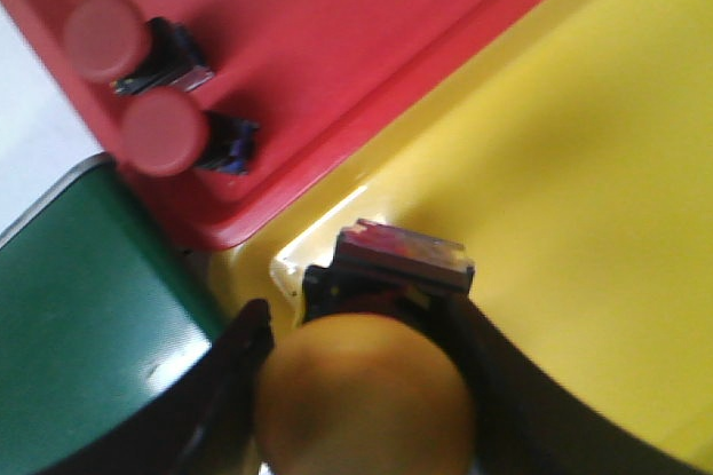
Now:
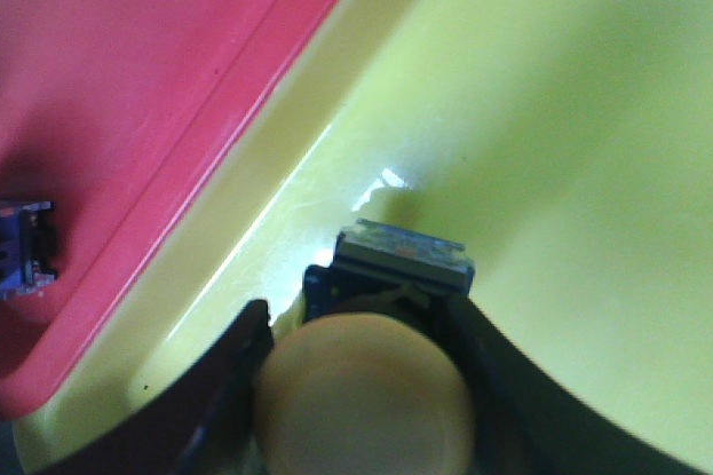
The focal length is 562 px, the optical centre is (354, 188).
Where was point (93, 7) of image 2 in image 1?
[319, 12]
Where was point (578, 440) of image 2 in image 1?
on the gripper
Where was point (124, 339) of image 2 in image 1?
[294, 218]
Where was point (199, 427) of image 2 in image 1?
on the gripper
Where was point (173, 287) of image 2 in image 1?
[331, 194]
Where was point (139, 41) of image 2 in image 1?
[343, 40]
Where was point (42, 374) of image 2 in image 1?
[246, 225]
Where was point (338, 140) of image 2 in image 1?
[453, 129]
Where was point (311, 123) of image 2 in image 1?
[442, 114]
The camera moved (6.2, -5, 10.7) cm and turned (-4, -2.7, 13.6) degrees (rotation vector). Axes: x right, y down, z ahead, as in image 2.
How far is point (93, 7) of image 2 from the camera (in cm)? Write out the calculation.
In image 1: (319, 12)
Lens distortion: small
With the camera's turn undone = (319, 12) rotated by (4, 2.7, -13.6) degrees = (299, -21)
Disparity in x = 299 - 93 = 206 px
Pixels from centre = 299 - 354 = -55 px
Depth = (focal length * move right - pixels from centre * move ahead) / disparity = (562 * 6.2 - (-55) * 10.7) / 206 = (3484.4 - (-588.5)) / 206 = 4072.9 / 206 = 19.8 cm
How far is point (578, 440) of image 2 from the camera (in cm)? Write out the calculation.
In image 1: it moves with the camera, so can't triangulate
Depth ≈ 6.7 cm
